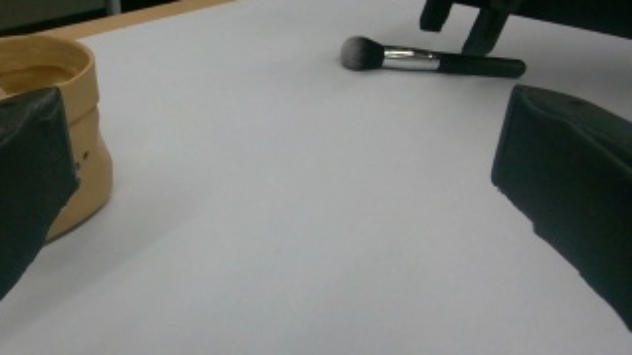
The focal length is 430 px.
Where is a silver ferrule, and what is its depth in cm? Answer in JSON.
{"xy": [403, 58], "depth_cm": 38.6}
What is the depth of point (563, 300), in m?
0.184
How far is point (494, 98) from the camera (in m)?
0.354
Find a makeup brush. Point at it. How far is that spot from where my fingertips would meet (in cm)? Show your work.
Where the fingertips would meet: pixel (291, 124), depth ≈ 11.2 cm
Makeup brush: pixel (365, 54), depth ≈ 38.1 cm
Forward = object depth - fingertip depth = 38.1 - 11.2 = 26.9 cm
Right of the fingertips ≈ 8.9 cm
Down from the fingertips ≈ -5.8 cm
Straight-line distance = √(forward² + right² + down²) = √(26.9² + 8.9² + (-5.8)²) = 28.9 cm
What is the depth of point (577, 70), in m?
0.418
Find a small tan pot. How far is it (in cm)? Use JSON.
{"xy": [30, 62], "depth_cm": 21.6}
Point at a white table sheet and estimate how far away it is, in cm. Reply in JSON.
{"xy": [308, 231], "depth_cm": 21.4}
